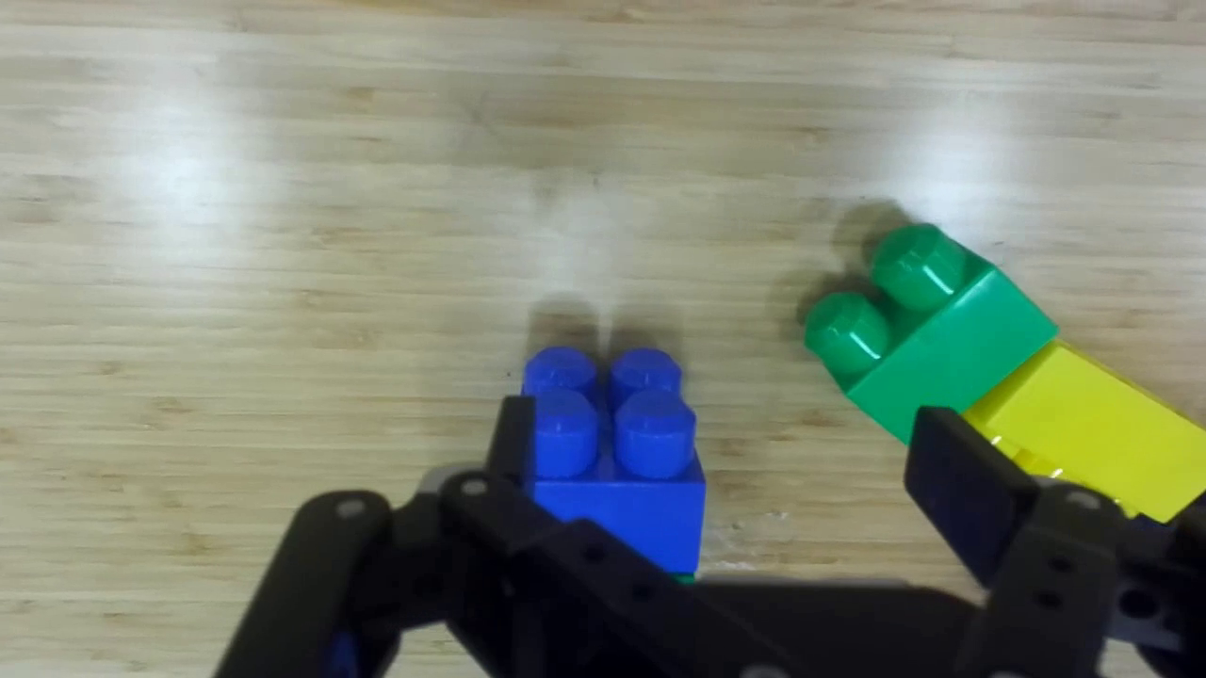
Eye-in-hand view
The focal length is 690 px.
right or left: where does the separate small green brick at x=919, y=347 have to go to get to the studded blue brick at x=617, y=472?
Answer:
left
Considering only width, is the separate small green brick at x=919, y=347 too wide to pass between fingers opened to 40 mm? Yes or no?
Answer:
yes
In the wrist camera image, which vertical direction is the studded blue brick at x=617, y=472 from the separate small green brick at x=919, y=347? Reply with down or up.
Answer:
down
